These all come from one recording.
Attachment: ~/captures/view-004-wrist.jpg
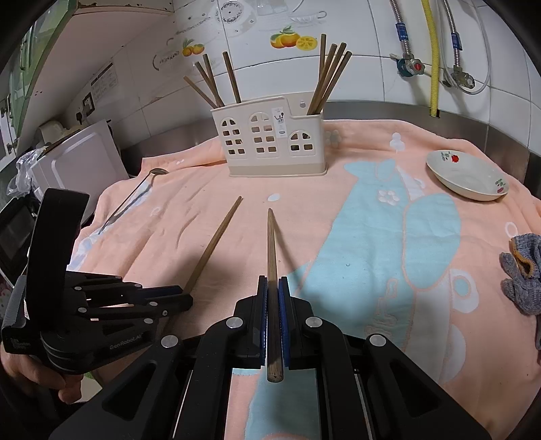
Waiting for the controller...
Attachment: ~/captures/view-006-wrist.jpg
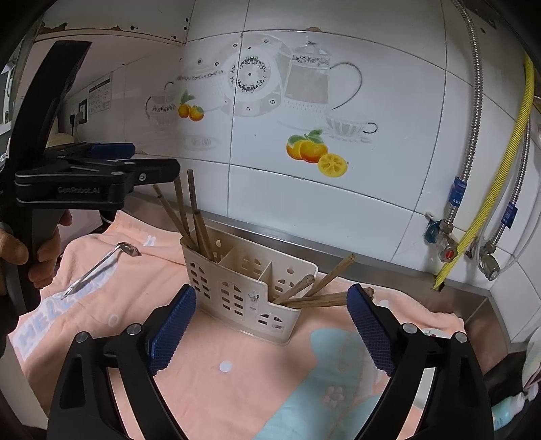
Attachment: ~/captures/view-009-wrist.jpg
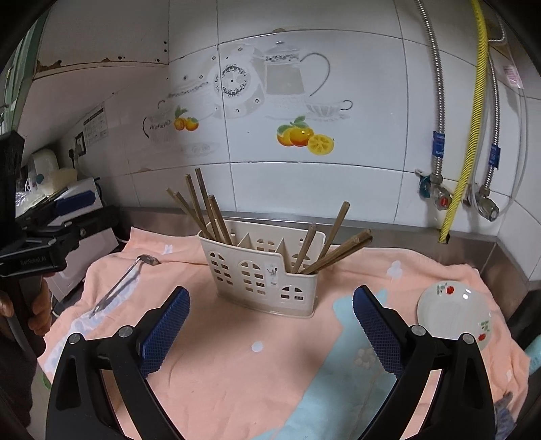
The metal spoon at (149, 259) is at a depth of 45.1 cm.
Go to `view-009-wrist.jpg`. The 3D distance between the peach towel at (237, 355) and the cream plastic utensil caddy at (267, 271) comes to 14.6 cm.
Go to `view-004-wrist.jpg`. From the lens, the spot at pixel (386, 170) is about 32.7 cm away.
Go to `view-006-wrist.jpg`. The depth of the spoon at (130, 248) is 40.7 cm.
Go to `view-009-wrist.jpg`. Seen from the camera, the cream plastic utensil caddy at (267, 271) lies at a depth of 29.5 cm.
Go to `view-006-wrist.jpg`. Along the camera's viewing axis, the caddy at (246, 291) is 25.9 cm out.
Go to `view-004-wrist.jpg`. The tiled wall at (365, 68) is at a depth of 30.3 cm.
